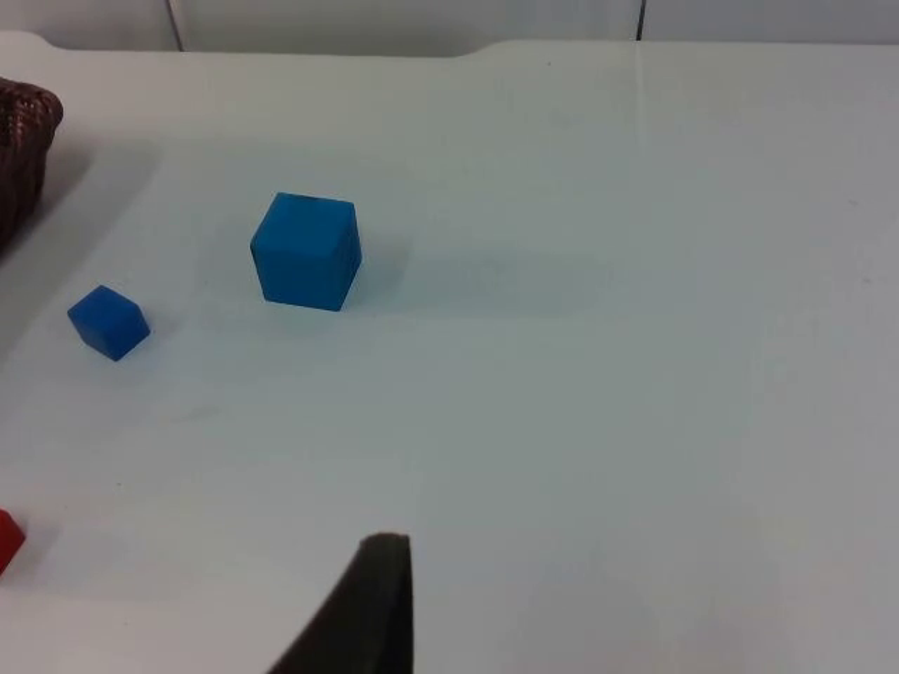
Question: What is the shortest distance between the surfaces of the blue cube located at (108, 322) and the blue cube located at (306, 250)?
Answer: roughly 2.7 in

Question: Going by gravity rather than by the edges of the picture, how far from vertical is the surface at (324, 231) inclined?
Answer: roughly 87°

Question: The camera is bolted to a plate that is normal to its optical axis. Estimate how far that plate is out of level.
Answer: roughly 42°

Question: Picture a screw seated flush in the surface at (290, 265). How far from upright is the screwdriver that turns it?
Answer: roughly 87°

